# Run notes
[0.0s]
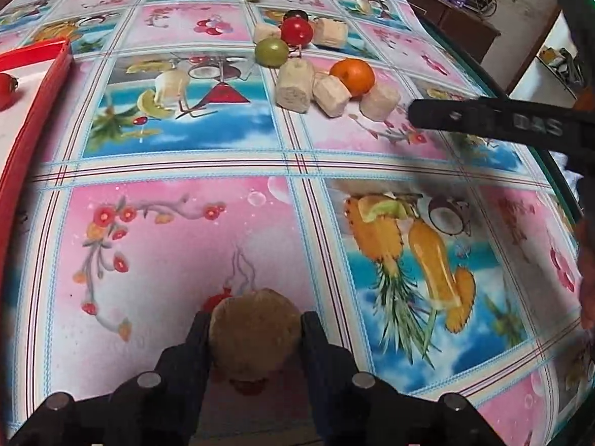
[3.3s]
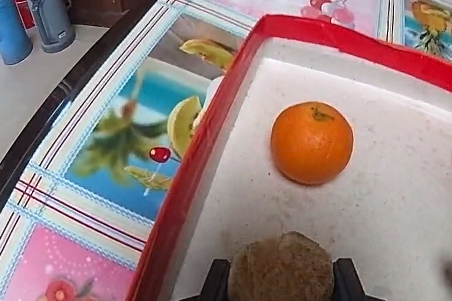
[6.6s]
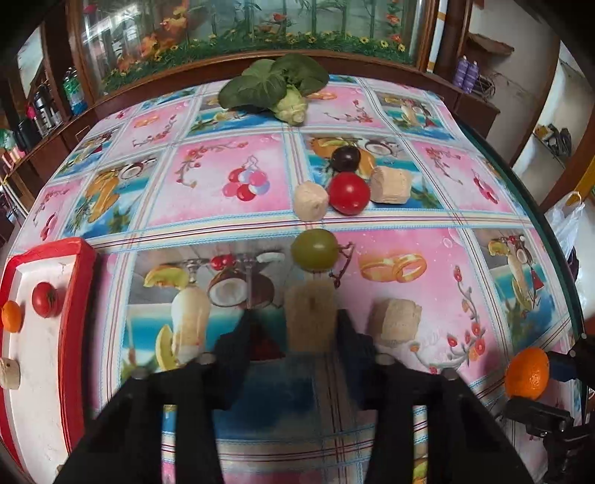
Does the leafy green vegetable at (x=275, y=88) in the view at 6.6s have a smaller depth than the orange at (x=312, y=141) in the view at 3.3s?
no
